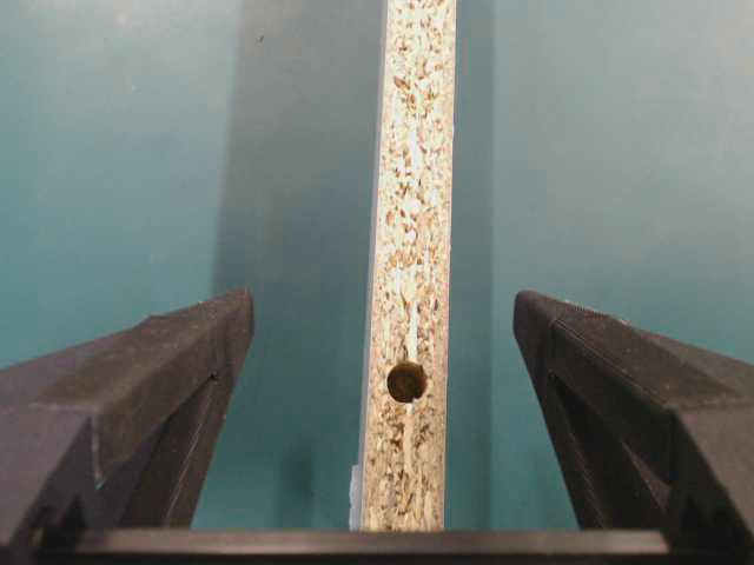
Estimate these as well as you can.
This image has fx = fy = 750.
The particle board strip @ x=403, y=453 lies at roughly 132 millimeters from the camera.
